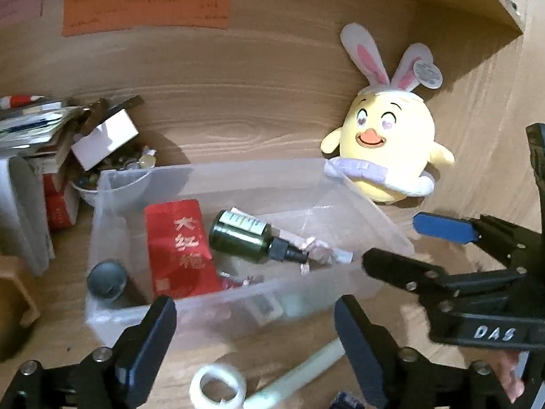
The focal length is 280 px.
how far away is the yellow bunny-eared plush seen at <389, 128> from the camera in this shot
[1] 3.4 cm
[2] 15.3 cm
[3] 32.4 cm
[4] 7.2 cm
3
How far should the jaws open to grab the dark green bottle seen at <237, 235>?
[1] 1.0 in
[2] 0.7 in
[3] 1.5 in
3
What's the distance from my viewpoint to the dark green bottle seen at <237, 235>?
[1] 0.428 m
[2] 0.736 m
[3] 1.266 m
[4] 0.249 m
4
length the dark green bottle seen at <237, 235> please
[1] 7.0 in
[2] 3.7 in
2
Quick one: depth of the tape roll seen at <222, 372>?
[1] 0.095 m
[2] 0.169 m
2
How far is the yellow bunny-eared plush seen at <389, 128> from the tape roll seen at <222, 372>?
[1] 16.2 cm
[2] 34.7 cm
2
